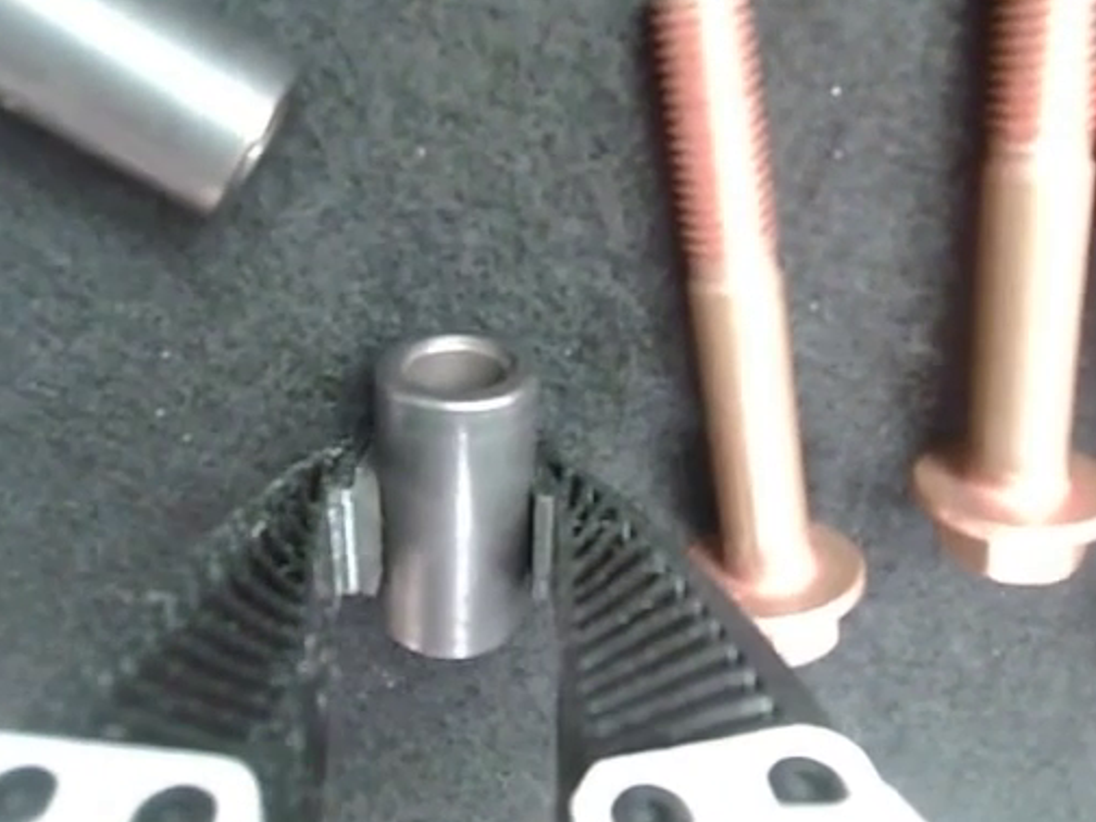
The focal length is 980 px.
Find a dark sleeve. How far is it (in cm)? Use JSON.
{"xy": [455, 462], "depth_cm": 11.1}
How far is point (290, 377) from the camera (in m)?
0.128
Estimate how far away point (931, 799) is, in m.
0.153
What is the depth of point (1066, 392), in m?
0.116
